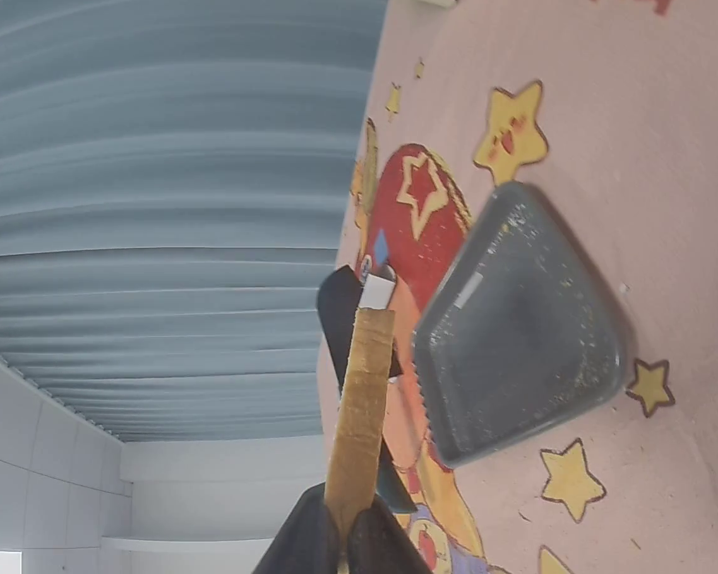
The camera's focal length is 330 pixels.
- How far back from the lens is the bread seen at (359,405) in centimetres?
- Its depth is about 8.4 cm.
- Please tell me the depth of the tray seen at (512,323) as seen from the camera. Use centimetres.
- 15.8 cm or so.
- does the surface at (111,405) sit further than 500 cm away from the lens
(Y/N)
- N.
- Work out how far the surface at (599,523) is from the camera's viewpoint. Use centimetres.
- I'd estimate 9.3 cm.
